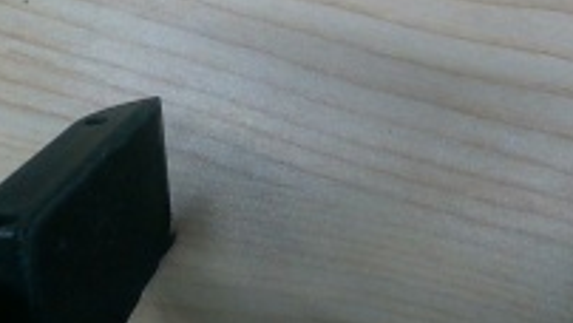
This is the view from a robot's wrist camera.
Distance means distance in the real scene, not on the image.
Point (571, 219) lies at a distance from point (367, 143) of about 1.4 in.
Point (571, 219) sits 3.8 in from the camera.
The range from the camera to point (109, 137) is 3.1 in.
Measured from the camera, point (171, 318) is 3.9 in away.
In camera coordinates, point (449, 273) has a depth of 3.8 in.
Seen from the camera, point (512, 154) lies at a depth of 4.0 in.
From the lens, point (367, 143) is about 4.2 in away.
